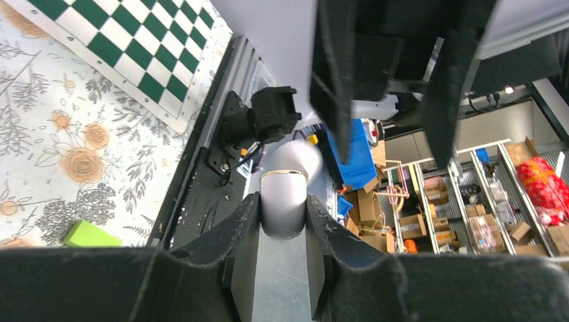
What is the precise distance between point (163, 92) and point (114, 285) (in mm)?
471

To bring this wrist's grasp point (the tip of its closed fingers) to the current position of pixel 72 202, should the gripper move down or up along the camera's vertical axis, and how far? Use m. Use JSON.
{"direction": "down", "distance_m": 0.022}

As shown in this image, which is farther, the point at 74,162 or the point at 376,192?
the point at 376,192

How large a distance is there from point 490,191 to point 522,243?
2.188ft

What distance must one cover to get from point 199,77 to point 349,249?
0.529 metres

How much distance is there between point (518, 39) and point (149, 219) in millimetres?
864

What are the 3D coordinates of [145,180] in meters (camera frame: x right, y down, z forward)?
(-0.188, 0.022, 0.386)

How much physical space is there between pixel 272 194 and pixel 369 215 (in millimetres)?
3545

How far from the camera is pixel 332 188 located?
100.6 cm

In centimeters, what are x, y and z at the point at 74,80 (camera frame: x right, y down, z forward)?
(-24.9, -9.8, 33.7)

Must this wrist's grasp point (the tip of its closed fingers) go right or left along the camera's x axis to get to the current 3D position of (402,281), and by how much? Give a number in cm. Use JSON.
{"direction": "right", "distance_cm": 1.6}

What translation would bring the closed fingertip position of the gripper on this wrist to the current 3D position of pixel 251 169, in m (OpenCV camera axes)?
(-0.069, -0.007, 0.461)

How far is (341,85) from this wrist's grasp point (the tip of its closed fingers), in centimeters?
7.3

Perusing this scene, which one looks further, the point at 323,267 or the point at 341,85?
the point at 341,85

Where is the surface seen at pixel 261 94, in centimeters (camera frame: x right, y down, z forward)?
(-4.1, -11.7, 48.2)

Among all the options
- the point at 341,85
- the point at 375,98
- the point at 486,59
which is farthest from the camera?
the point at 486,59

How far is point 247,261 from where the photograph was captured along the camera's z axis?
0.092 meters

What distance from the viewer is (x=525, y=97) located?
410.3 centimetres

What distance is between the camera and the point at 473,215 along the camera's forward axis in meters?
3.545

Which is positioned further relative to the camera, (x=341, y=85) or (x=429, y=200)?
(x=429, y=200)

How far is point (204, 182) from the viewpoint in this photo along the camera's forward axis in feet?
1.569

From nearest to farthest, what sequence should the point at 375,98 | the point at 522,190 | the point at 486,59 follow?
the point at 375,98 < the point at 486,59 < the point at 522,190

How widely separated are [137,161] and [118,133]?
42mm

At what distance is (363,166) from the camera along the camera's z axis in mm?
945

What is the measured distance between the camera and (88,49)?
0.361 meters

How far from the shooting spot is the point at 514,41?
674 mm

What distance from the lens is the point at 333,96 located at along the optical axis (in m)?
0.183
